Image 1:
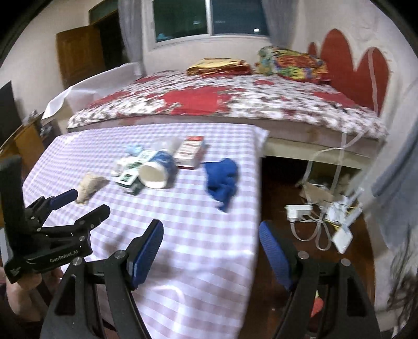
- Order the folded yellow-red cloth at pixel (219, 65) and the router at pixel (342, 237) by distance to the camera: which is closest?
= router
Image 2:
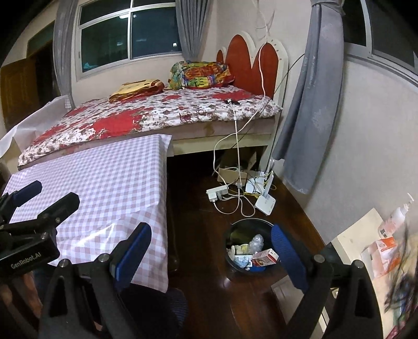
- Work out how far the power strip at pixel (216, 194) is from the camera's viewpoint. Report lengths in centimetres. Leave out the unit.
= 98.2
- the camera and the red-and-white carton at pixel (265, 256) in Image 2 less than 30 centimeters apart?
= no
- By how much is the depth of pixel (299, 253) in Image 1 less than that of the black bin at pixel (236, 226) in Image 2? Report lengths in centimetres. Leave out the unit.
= 54.1
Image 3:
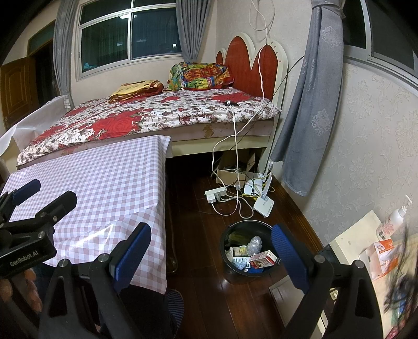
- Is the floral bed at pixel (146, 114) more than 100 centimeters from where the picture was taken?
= no
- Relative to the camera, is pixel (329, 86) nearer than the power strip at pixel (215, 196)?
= yes
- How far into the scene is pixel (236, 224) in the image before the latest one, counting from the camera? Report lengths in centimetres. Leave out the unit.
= 60.0
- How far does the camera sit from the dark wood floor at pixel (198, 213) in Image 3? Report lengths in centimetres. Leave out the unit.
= 91.9
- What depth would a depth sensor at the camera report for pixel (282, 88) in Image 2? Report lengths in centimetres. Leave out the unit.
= 78.3
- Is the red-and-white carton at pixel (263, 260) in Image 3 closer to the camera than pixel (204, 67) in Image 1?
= yes
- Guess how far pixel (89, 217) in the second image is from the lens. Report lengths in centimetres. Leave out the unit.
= 35.4
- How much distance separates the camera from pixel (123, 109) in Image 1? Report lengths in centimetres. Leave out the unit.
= 64.7
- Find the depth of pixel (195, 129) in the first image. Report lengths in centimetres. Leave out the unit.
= 55.0
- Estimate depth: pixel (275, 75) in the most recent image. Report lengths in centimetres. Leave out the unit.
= 77.7
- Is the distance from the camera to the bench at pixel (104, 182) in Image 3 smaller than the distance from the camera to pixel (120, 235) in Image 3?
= no
